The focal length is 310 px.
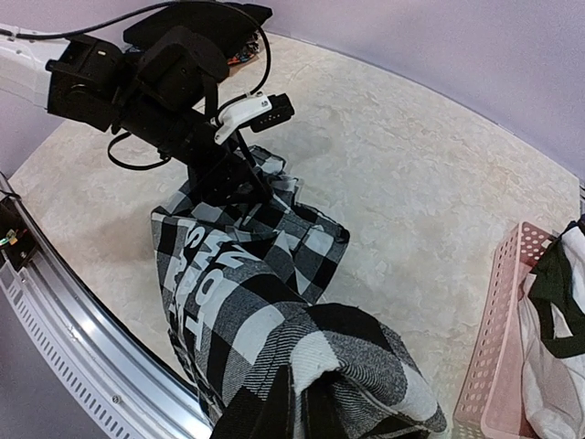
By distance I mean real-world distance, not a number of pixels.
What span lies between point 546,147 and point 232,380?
748 mm

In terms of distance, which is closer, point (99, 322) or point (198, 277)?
point (198, 277)

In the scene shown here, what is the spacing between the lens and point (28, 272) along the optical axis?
0.398 meters

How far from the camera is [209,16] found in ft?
1.899

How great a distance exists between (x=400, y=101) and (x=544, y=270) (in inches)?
16.51

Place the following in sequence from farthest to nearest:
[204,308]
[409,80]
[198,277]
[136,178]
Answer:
[409,80] → [136,178] → [198,277] → [204,308]

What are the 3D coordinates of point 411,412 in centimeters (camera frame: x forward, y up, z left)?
(9.1, -6.9, -4.2)

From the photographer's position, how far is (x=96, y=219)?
1.475 ft

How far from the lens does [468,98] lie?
1.901ft

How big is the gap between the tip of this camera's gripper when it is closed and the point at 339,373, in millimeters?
20

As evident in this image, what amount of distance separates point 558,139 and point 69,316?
3.204 feet

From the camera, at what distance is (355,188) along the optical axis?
1.560 feet

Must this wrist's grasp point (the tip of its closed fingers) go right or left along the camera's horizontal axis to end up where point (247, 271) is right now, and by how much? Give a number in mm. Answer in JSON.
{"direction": "left", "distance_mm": 35}

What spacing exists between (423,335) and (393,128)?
364 mm

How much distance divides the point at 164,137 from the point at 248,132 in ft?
0.828

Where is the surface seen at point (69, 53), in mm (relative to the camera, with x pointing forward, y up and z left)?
(204, 149, 203)

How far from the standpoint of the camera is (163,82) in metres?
0.247

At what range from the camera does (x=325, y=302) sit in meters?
0.395

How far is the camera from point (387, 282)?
40.2 centimetres

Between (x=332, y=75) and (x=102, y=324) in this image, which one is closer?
(x=102, y=324)

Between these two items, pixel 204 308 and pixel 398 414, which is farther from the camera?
pixel 204 308

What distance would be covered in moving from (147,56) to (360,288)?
1.201 feet

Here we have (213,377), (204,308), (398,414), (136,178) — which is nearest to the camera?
(398,414)

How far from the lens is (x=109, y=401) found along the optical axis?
31.4cm

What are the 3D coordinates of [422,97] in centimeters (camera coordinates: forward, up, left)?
(59.0, 25.6, -27.3)

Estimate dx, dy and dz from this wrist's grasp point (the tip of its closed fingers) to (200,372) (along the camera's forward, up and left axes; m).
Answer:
(0.107, -0.059, 0.069)

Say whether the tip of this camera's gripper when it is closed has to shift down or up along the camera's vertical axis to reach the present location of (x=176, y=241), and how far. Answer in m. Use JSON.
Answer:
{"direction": "up", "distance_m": 0.026}
